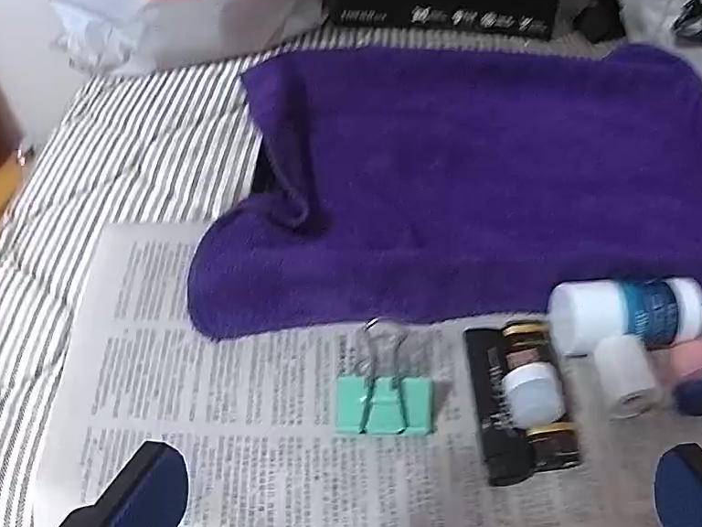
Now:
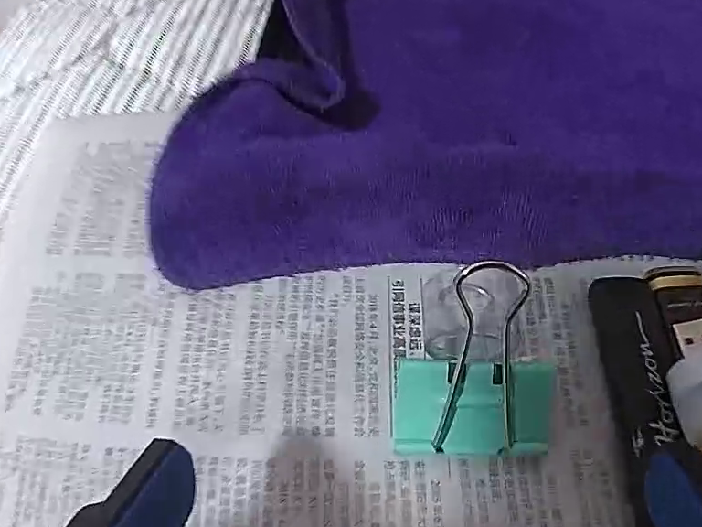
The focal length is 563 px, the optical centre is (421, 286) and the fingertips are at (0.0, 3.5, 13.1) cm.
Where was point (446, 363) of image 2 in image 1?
[364, 378]
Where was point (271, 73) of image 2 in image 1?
[260, 204]
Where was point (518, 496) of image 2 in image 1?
[412, 458]
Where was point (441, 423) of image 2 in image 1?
[363, 414]
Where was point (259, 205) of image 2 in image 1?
[256, 290]
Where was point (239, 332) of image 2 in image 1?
[246, 364]
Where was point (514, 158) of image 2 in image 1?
[417, 258]
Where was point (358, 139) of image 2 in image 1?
[318, 247]
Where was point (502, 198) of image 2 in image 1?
[409, 282]
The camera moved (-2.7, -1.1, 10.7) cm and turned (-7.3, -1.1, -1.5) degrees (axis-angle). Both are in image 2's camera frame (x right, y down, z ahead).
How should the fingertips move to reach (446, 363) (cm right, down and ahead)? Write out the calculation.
Same point in image 1: (364, 378)
Lens distortion: small
With the camera's turn undone = (364, 378) rotated by (7.3, 1.1, 1.5) degrees = (374, 304)
Parallax in x = 374 - 446 = -72 px
Pixels from centre = 374 - 421 = -47 px
Depth = (focal length * move right - pixels from centre * move ahead) / parallax = (563 * (-2.7) - (-47) * 10.7) / (-72) = (-1520.1 - (-502.9)) / (-72) = -1017.2 / (-72) = 14.1 cm
Right of the camera = (x - centre x) * depth / focal length = (446 - 421) * 14.1 / 563 = 0.6 cm
Down from the camera = (y - centre y) * depth / focal length = (363 - 286) * 14.1 / 563 = 1.9 cm
Offset = (right, down, depth) - fingertips = (0.6, 1.9, 14.1) - (0.0, 3.5, 13.1) = (0.6, -1.6, 1.0) cm
Is that point where the fingertips would close? no
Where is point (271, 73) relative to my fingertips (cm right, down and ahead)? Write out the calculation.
Same point in image 1: (260, 204)
Lens distortion: too large to triangulate
Depth: about 16.7 cm
Right of the camera: about -4.8 cm
Down from the camera: about -6.8 cm
Offset = (right, down, depth) - fingertips = (-4.8, -6.8, 16.7) - (0.0, 3.5, 13.1) = (-4.8, -10.3, 3.6) cm
Is that point where the fingertips would close? no
